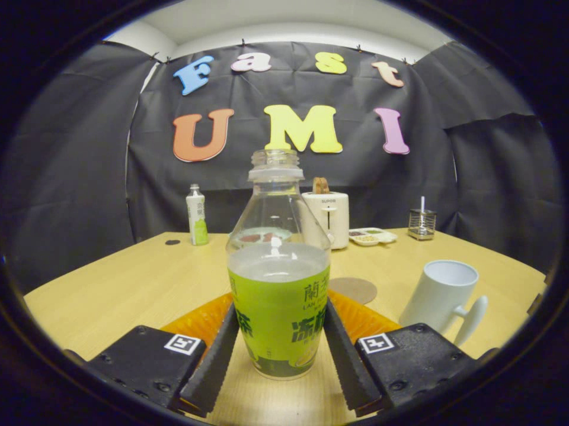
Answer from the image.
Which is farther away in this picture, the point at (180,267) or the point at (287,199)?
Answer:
The point at (180,267)
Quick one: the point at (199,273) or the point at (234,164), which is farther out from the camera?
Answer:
The point at (234,164)
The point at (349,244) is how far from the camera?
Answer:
537 mm
